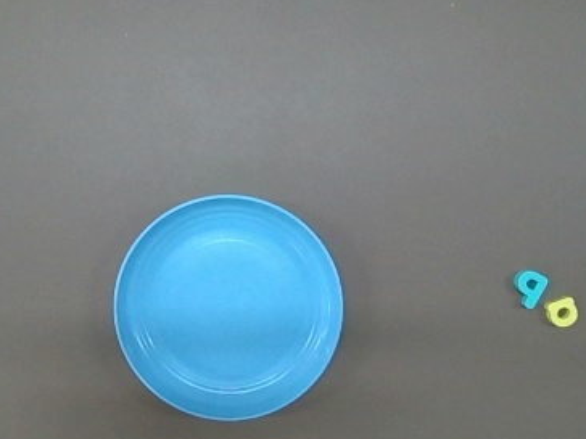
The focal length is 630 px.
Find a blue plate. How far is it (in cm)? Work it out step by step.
Pixel: (229, 291)
Opposite edges: (115, 307), (342, 307)
Apparent span = 342 − 115 = 227 px
Physical span ≈ 19.6 cm
Distance = focal length × physical span ÷ apparent span = 630 × 19.6 ÷ 227 = 54.4 cm
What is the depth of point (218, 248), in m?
0.55
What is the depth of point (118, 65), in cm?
54.9
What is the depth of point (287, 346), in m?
0.56
